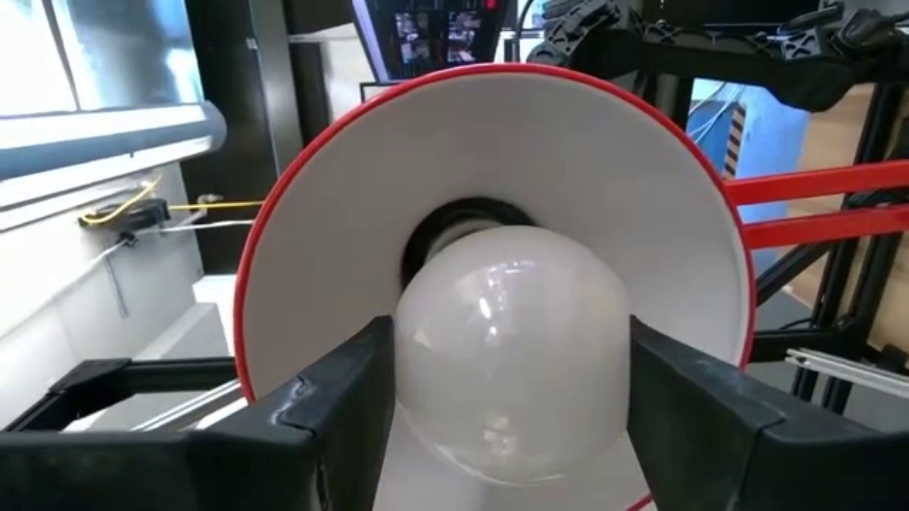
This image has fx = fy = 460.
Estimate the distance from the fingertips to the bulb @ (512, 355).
16 mm
